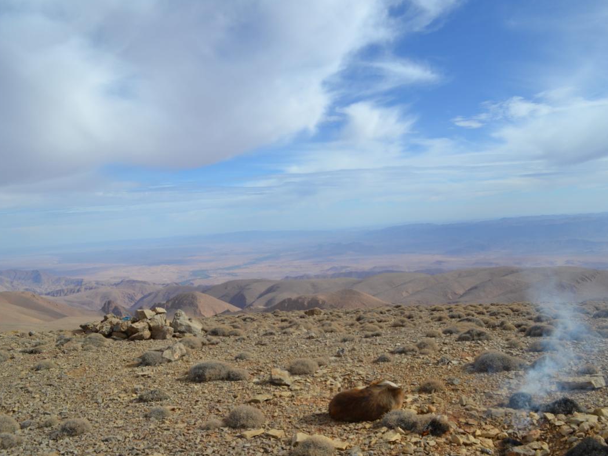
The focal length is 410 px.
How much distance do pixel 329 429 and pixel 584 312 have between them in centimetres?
1997

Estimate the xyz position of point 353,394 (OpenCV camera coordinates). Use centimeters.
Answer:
(105, 356, 867)

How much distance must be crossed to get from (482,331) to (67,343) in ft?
57.3

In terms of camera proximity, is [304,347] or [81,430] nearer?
[81,430]

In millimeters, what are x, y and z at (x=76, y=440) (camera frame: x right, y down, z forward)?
(-4563, 4285, 8267)

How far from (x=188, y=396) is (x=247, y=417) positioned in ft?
9.86

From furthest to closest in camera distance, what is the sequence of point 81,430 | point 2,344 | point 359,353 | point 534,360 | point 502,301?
1. point 502,301
2. point 2,344
3. point 359,353
4. point 534,360
5. point 81,430

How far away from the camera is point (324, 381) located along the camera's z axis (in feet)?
37.5

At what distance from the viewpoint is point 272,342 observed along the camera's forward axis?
18069mm

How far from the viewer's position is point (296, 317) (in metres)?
28.0

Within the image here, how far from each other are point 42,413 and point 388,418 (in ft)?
27.3

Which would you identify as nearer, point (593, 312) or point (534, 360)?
point (534, 360)

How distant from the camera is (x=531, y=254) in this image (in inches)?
2449

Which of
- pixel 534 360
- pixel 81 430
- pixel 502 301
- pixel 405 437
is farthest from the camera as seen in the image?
pixel 502 301

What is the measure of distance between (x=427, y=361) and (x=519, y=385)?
3.46 meters

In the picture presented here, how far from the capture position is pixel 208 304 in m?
78.2

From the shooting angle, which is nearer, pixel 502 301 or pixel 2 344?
pixel 2 344

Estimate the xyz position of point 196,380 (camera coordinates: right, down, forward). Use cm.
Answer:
(-314, 448, 1196)

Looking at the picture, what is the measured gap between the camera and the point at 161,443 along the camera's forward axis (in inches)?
305

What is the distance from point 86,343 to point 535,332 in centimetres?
1847

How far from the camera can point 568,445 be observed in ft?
21.2

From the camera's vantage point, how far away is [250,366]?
13.6 metres

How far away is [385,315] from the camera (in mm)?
26283
